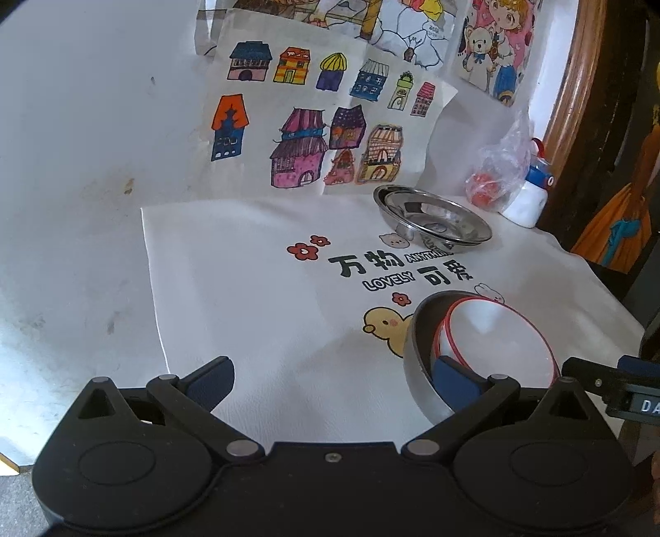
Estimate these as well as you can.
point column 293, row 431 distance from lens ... 6.6 in
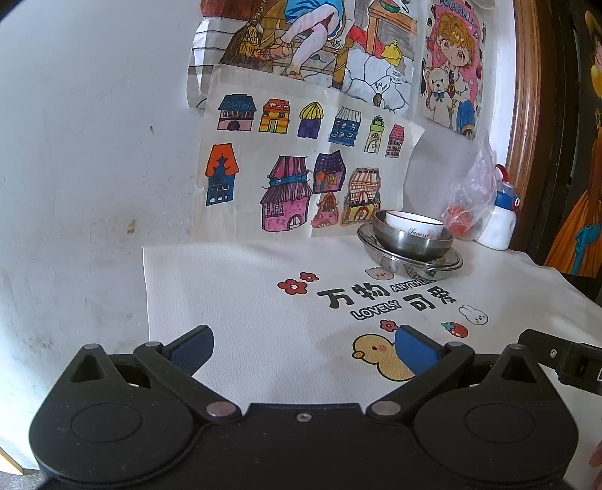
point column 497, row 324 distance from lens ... 11.0 in
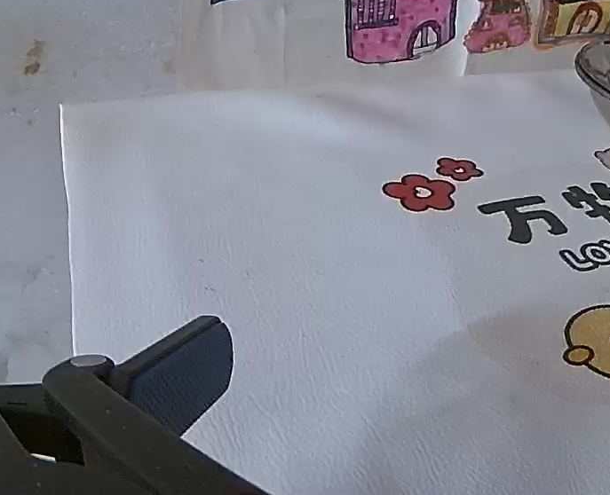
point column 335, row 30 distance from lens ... 14.9 in
